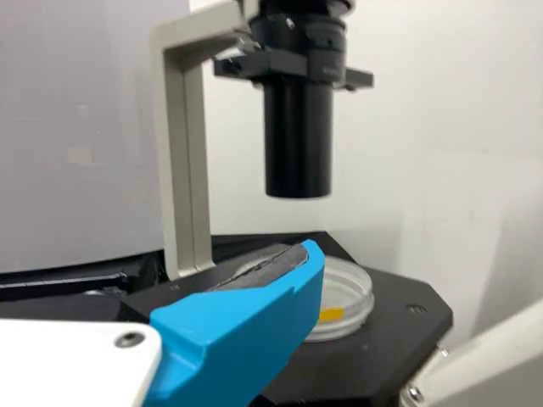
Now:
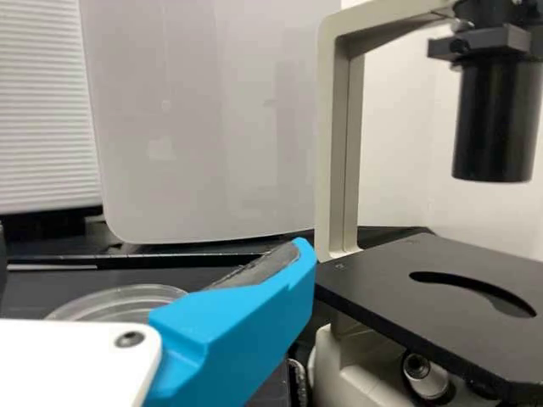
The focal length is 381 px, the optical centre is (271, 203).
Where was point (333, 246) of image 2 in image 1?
[183, 264]
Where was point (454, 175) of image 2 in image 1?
[268, 193]
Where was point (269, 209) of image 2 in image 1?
[125, 228]
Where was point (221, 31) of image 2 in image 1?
[52, 37]
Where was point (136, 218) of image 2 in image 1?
out of view
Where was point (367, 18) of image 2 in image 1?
[190, 31]
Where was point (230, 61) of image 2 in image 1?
[65, 69]
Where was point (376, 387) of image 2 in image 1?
out of view
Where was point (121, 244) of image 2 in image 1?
out of view
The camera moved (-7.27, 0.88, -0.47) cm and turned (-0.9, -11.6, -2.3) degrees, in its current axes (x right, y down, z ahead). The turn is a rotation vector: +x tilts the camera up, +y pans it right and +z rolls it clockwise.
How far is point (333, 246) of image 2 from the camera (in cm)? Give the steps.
Same point in image 1: (183, 264)
Lens distortion: small
With the camera's turn undone = (183, 264) rotated by (0.9, 11.6, 2.3) degrees = (260, 254)
Shift in x = 260 - 333 = -73 px
Pixels from centre = 260 - 271 = -11 px
Depth = (focal length * move right - pixels from centre * move ahead) / shift = (381 * (-7.27) - (-11) * (-0.47)) / (-73) = (-2769.87 - 5.17) / (-73) = -2775.04 / (-73) = 38.0 cm
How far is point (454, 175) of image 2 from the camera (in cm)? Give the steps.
Same point in image 1: (268, 193)
Lens distortion: small
With the camera's turn undone = (268, 193) rotated by (0.9, 11.6, 2.3) degrees = (347, 188)
Shift in x = 347 - 454 = -107 px
Pixels from centre = 347 - 271 = 76 px
Depth = (focal length * move right - pixels from centre * move ahead) / shift = (381 * (-7.27) - 76 * (-0.47)) / (-107) = (-2769.87 - (-35.72)) / (-107) = -2734.15 / (-107) = 25.6 cm
